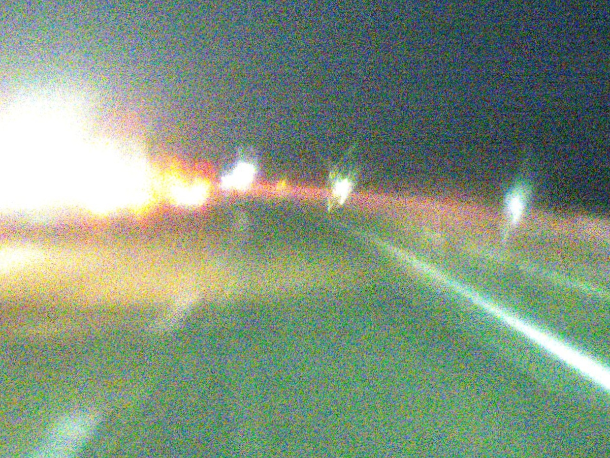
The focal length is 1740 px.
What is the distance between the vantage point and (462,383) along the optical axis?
13135 millimetres

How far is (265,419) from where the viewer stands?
1090cm

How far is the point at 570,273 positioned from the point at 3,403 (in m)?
12.9

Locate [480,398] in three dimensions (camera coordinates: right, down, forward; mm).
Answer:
(1223, 1170, 12144)

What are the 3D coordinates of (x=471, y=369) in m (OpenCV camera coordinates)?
(1.31, 1.10, 13.74)

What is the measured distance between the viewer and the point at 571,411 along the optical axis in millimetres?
11602

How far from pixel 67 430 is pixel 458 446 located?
2324 millimetres

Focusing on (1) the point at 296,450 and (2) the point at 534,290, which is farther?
(2) the point at 534,290

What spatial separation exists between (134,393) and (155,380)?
0.75m

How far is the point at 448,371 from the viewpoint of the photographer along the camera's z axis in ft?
44.9

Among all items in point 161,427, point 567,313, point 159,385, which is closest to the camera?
point 161,427

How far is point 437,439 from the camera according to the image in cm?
1025

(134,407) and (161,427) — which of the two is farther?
(134,407)

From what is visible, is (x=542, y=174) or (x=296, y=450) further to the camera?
(x=542, y=174)

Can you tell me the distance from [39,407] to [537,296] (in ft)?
37.9

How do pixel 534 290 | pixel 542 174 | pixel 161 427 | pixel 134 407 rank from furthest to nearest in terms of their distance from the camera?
pixel 542 174 → pixel 534 290 → pixel 134 407 → pixel 161 427

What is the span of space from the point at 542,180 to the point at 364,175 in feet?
162

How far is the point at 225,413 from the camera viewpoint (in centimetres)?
1114

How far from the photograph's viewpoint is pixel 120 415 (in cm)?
1115

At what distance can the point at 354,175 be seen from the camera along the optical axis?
247 feet

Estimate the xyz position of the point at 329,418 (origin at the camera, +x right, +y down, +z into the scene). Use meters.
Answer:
(0.16, 1.19, 11.05)

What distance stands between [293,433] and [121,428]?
3.46ft

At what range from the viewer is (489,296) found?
2240 centimetres
